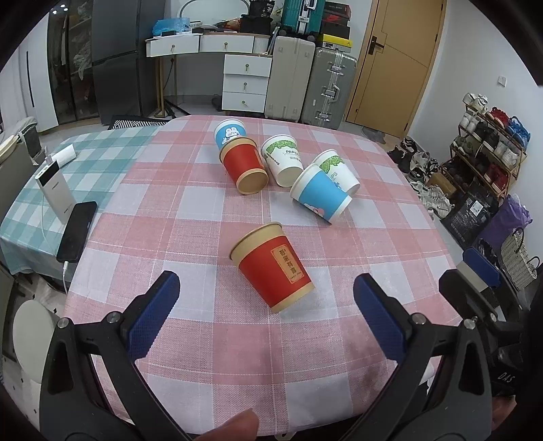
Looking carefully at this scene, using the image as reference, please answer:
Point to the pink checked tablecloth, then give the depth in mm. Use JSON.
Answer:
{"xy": [190, 217], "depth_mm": 307}

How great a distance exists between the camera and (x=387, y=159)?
56.5 cm

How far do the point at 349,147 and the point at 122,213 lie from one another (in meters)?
0.592

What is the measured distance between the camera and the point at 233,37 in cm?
109.7

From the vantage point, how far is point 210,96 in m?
1.845

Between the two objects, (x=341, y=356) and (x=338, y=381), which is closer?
(x=338, y=381)

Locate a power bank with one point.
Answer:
(54, 192)

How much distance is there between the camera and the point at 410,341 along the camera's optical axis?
54 millimetres

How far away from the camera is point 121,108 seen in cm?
136.2

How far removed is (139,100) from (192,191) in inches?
65.94

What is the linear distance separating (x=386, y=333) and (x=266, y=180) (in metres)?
0.304

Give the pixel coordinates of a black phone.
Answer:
(77, 231)

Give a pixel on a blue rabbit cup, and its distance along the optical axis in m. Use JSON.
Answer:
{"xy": [229, 131], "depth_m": 0.388}

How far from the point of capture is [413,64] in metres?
1.487

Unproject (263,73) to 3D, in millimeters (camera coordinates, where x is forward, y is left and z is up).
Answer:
(1324, 18, 1056)

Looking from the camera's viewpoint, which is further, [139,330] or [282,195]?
[282,195]

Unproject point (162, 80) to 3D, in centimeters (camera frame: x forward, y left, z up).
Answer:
(143.4, 94.3, 120.0)

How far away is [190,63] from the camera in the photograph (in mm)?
1546

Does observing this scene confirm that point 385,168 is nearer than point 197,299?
No

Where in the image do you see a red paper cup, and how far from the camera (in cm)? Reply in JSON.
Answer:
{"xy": [275, 269], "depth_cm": 20.4}

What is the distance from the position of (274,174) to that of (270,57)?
139.4 centimetres

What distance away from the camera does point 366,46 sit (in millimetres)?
1446
